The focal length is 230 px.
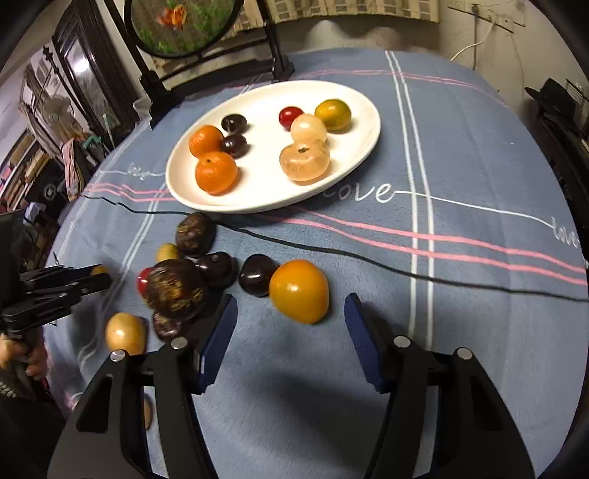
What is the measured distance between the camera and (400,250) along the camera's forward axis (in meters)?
0.154

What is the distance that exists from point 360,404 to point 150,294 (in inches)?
6.19

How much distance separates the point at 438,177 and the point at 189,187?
258mm

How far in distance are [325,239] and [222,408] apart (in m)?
0.150

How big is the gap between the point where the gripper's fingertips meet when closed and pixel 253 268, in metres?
0.044

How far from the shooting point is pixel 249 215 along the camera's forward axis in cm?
20.8

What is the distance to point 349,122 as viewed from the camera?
22.3 centimetres

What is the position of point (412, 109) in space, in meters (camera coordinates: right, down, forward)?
(0.156, -0.171, 0.227)

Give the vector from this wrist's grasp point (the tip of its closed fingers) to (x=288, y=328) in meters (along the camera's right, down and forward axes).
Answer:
(-0.004, 0.024, 0.019)

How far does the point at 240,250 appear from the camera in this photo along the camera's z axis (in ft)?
0.629

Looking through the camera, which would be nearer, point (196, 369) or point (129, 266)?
point (196, 369)

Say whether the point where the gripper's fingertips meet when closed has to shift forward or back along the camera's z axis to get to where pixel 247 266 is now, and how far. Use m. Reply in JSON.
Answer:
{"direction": "forward", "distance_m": 0.031}

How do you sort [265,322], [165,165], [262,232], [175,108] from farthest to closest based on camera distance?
[175,108], [165,165], [262,232], [265,322]

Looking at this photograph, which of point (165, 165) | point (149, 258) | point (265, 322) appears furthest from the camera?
point (165, 165)

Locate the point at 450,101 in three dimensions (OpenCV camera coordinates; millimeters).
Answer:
(229, -202, 220)

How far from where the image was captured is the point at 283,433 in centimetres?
10.8

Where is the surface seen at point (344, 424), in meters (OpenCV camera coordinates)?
(0.033, 0.115, 0.105)

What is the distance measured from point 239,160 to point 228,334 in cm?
21.2

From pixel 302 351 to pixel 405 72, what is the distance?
44.3cm

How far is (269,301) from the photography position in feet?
0.532

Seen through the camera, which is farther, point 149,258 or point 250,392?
point 149,258

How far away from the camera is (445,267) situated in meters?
0.134

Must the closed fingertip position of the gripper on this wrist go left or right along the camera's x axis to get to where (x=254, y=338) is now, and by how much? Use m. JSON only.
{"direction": "left", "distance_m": 0.028}

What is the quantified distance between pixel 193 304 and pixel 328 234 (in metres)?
0.112

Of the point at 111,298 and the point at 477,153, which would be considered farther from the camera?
the point at 111,298

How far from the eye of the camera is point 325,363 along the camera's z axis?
5.10 inches

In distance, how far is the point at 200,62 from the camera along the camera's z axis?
353 millimetres
